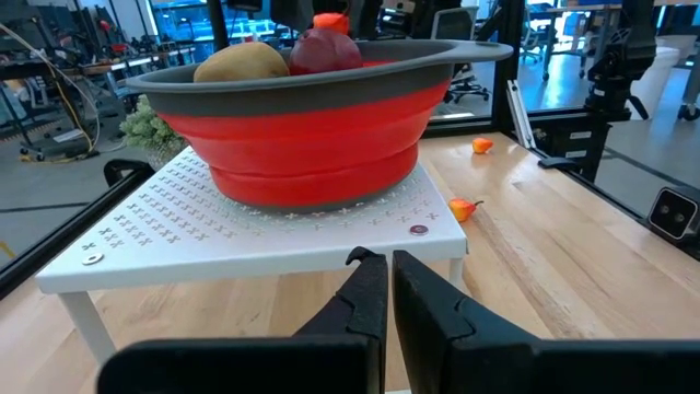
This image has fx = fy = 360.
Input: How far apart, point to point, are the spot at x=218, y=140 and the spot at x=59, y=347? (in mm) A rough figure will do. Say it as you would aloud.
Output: two hundred ninety-six millimetres
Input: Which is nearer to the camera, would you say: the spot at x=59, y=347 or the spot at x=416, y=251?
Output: the spot at x=416, y=251
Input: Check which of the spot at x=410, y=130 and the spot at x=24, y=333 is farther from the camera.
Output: the spot at x=24, y=333
